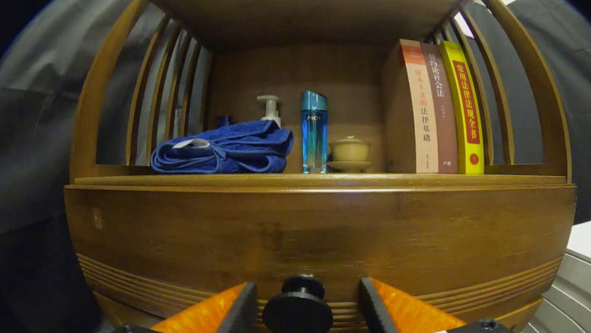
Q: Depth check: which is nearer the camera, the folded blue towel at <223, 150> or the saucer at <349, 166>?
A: the folded blue towel
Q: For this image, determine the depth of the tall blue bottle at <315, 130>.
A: 18.8 inches
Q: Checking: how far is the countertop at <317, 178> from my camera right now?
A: 6.2 inches
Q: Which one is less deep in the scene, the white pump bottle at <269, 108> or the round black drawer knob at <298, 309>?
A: the round black drawer knob
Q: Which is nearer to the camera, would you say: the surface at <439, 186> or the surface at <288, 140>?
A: the surface at <439, 186>
